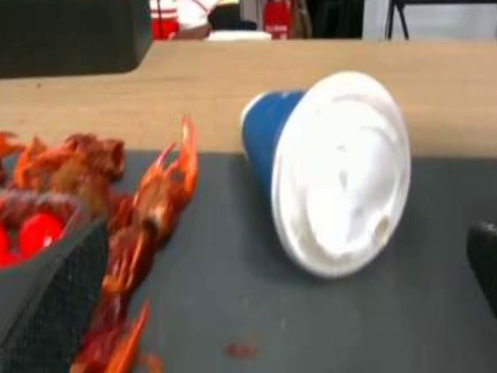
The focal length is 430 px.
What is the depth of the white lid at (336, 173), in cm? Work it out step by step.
Real size ≈ 8.2 cm
Edges: (273, 167), (409, 181)
Apparent size = √((409 - 273)² + (181 - 167)²) = 137 px
Distance = focal length × real size / apparent size = 430 × 8.2 / 137 = 25.7 cm
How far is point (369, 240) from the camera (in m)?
0.252
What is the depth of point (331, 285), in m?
0.266
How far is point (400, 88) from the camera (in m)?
0.457
